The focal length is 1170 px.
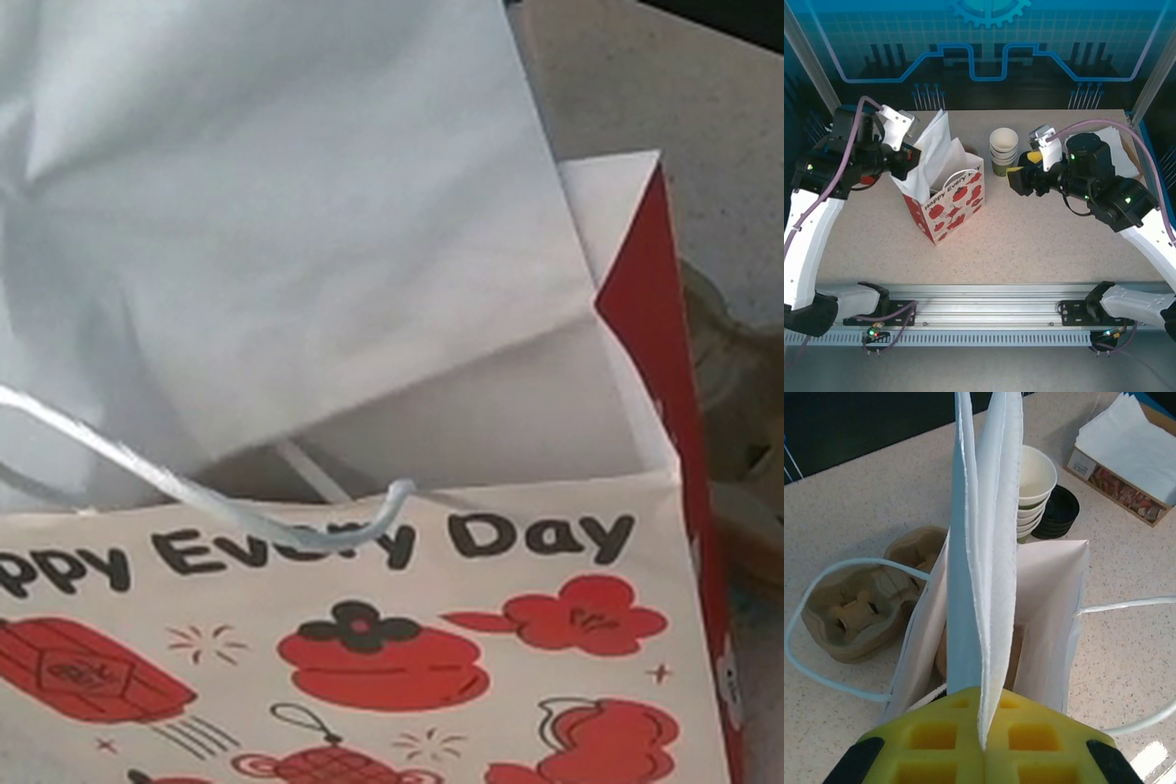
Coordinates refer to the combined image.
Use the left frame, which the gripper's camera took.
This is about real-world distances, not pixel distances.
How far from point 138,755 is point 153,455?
122mm

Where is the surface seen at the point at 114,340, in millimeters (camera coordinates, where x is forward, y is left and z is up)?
(286, 63, 12)

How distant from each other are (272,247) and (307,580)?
0.262 ft

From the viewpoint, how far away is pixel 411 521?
0.857 ft

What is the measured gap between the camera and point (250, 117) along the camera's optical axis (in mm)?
254

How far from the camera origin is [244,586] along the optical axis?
0.291 metres

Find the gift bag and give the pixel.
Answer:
(321, 645)

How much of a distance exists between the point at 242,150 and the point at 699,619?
6.02 inches

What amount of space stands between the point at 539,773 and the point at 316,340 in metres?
0.160

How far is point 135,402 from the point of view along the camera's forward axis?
0.294 meters

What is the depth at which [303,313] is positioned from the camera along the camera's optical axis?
0.286 m

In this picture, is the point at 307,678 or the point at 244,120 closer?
the point at 244,120

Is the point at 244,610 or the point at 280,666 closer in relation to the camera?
the point at 244,610

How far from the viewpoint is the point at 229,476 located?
31.5cm

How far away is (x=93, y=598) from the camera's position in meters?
0.303

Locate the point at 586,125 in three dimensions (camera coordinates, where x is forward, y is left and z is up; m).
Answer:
(0.759, -0.128, 0.174)

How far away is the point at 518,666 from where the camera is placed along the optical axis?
12.06 inches

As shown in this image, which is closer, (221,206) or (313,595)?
(221,206)
